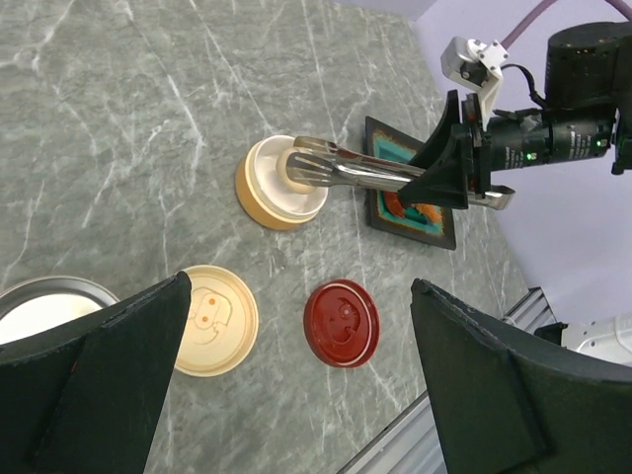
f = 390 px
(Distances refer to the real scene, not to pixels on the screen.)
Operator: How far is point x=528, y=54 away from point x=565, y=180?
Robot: ~27.1 cm.
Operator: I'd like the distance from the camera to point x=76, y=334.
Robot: ~8.8 cm.
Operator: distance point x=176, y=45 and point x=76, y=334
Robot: ~52.1 cm.
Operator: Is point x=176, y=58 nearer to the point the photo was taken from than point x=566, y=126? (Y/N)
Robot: N.
